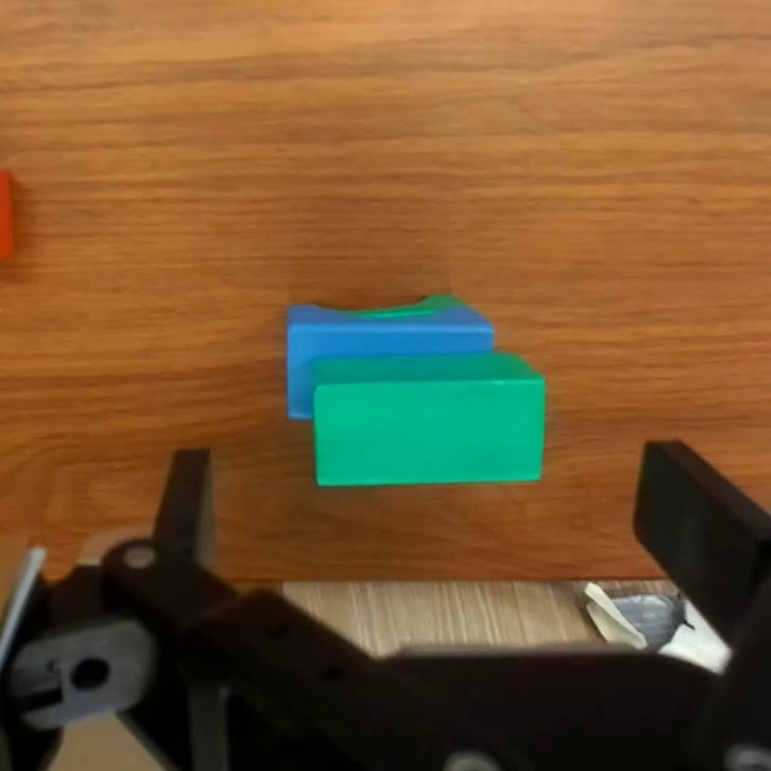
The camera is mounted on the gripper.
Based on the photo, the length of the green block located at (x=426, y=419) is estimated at 6.1 centimetres.
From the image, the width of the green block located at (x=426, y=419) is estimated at 3.6 centimetres.
